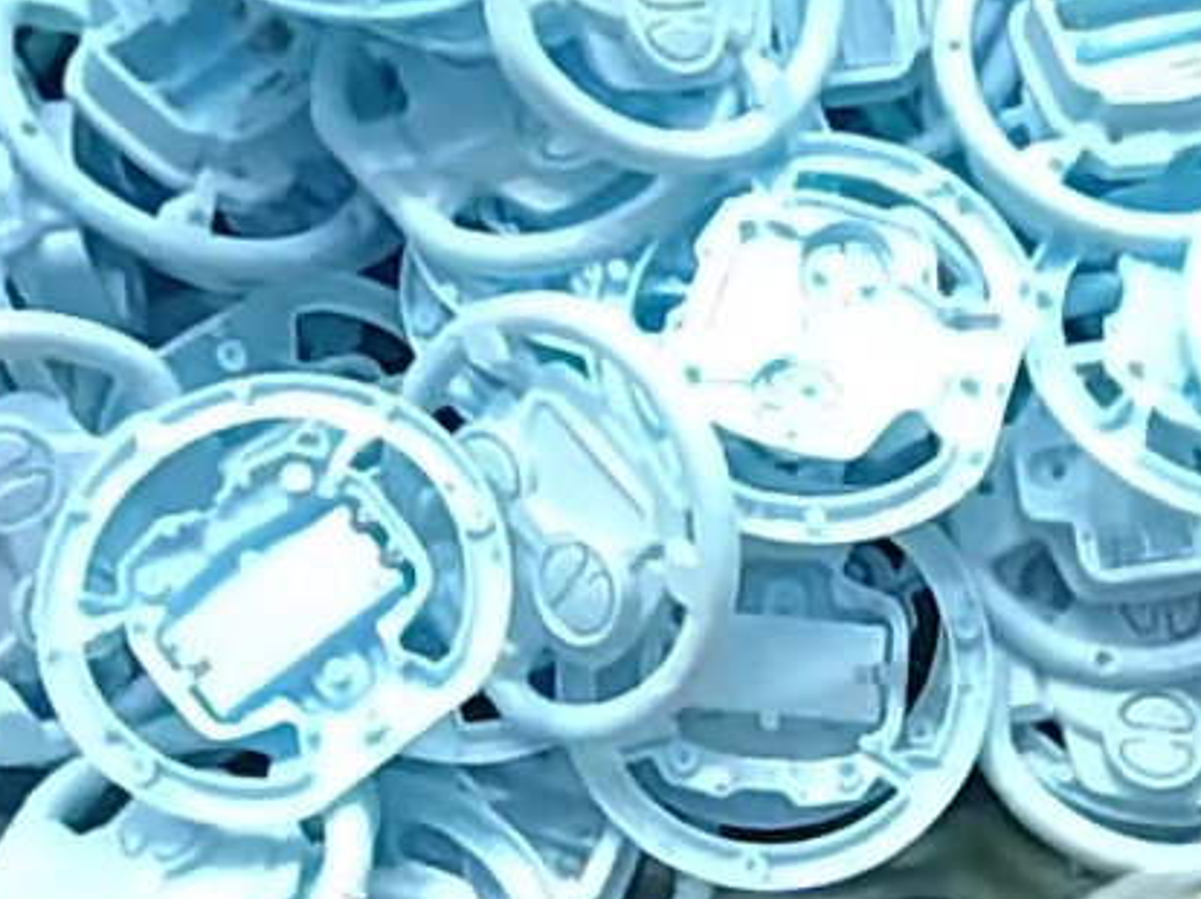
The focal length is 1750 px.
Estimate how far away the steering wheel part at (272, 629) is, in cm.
40.8
